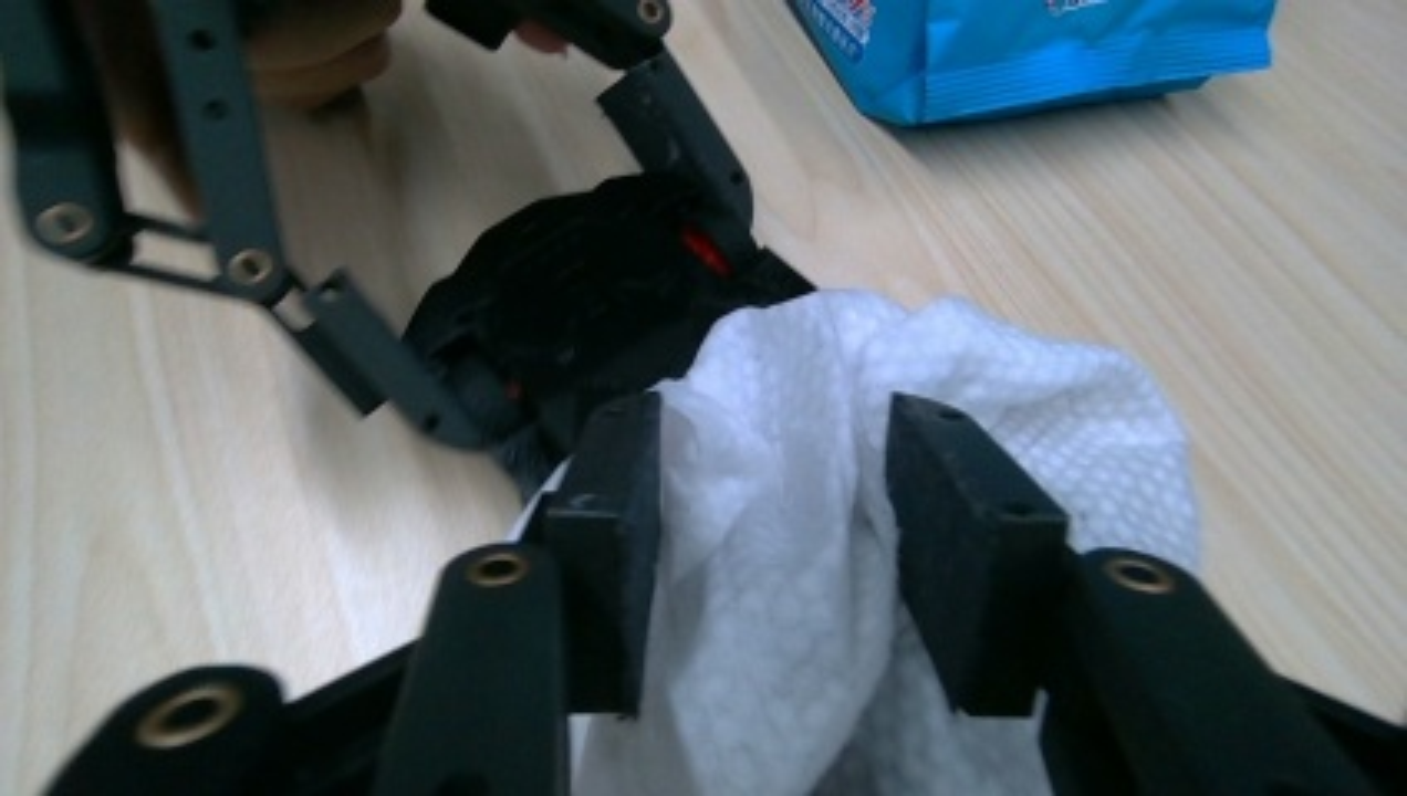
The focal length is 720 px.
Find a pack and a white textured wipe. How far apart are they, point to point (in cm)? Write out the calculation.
Pack: pixel (934, 58), depth ≈ 17.9 cm
White textured wipe: pixel (794, 704), depth ≈ 8.1 cm
Offset across the image ≈ 12.8 cm
Depth offset = 17.9 - 8.1 = 9.8 cm
Distance = √(offset across the image² + depth offset²) = √(12.8² + 9.8²) = 16.1 cm
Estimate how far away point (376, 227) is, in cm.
18.0
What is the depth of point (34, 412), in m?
0.149
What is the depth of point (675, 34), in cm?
22.6
